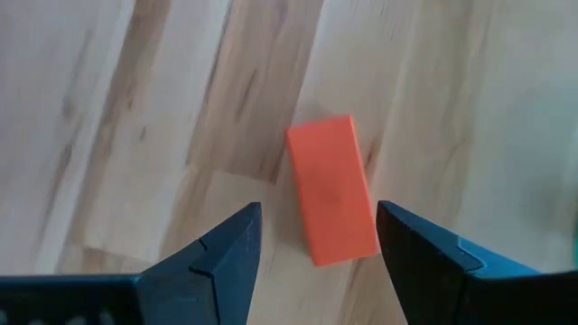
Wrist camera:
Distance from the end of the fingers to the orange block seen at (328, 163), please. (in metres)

About 0.025 metres

